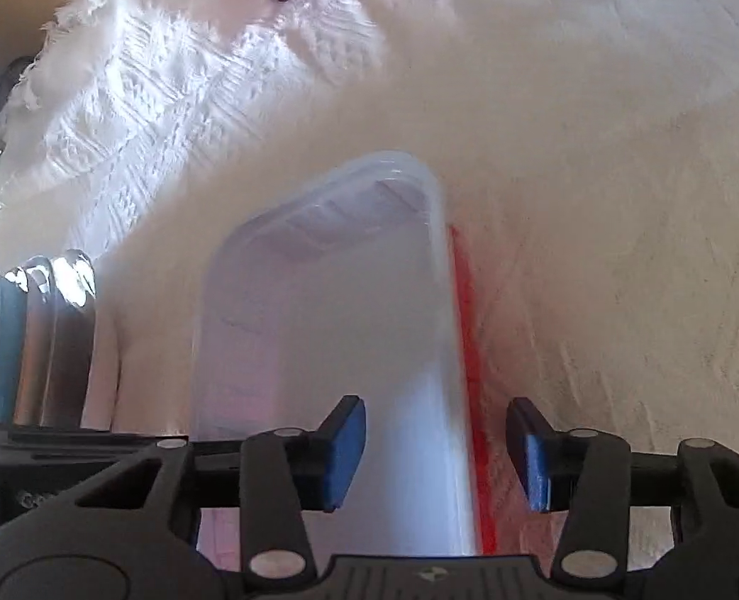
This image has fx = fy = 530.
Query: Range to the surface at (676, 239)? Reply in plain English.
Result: 15.0 cm from the camera.
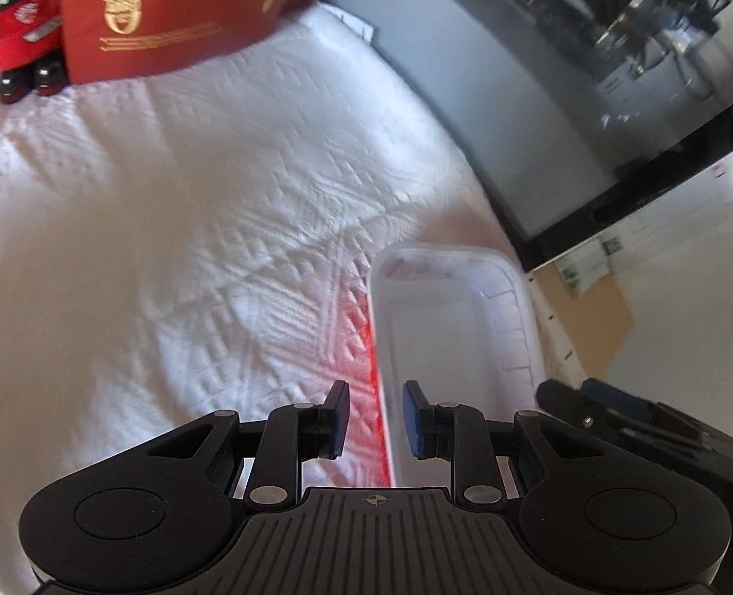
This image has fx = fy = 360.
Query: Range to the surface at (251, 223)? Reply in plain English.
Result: 21.1 cm from the camera.
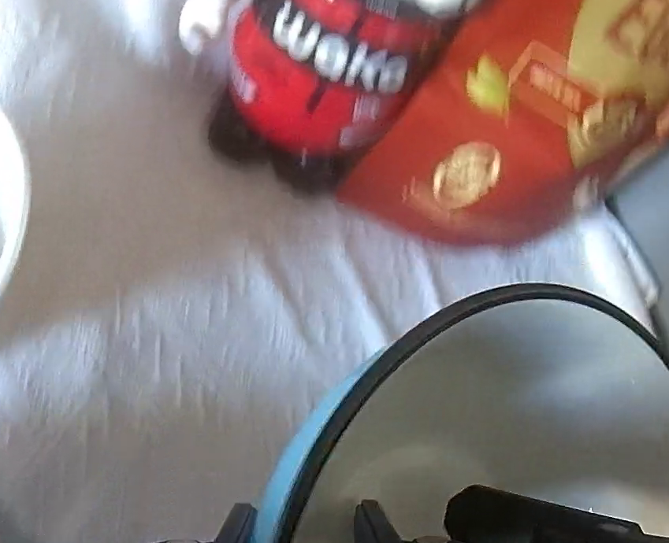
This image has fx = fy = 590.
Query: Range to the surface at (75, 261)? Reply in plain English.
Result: 27.6 cm from the camera.
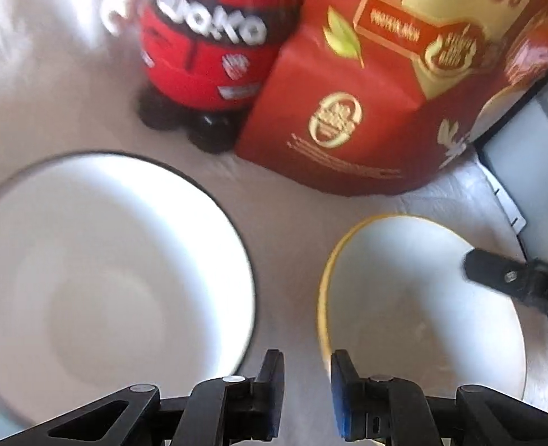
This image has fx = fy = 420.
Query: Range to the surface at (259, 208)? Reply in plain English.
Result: 30.1 cm from the camera.
